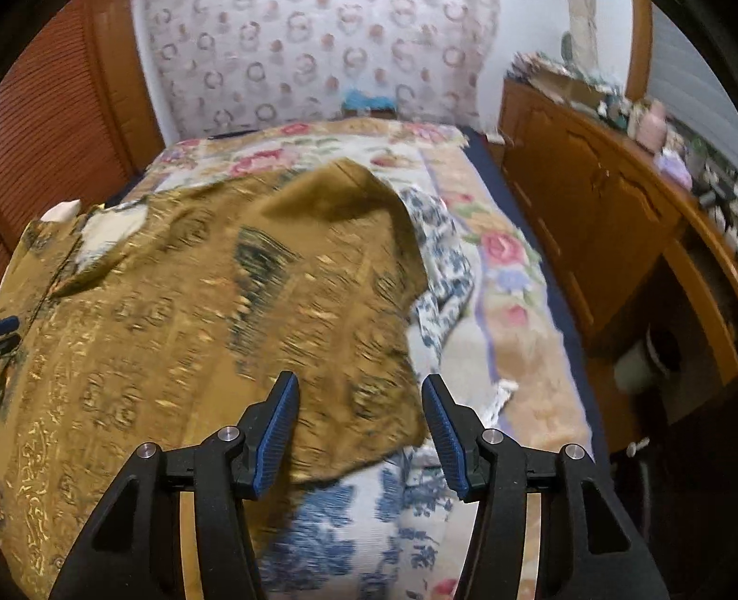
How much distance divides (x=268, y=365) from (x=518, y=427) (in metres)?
0.374

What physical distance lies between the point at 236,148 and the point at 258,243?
1174mm

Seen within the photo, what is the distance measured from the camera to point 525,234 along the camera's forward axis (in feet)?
2.130

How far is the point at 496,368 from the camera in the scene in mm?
415

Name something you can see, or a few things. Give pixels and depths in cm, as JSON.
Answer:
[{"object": "floral bedspread", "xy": [500, 255], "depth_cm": 58.2}, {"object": "wooden cabinet", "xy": [581, 189], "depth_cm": 90.5}, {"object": "blue-and-white cloth", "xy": [349, 520], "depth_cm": 9.6}]

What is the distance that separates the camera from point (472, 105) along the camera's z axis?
4.913 ft

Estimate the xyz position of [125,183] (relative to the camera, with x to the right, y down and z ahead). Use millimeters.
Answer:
(-1118, -550, 916)

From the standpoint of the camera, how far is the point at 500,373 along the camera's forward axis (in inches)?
16.05

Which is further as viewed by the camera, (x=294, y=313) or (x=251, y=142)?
(x=251, y=142)

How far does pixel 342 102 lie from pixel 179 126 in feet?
4.117

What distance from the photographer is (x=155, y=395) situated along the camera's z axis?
0.122 metres

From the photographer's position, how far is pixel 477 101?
148.3cm

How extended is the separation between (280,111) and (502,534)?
2127 millimetres

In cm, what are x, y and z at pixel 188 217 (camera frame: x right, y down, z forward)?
(-15.6, -7.3, 21.2)

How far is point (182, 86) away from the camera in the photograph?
4.334ft

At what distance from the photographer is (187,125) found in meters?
1.580

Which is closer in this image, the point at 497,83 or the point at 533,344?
the point at 533,344
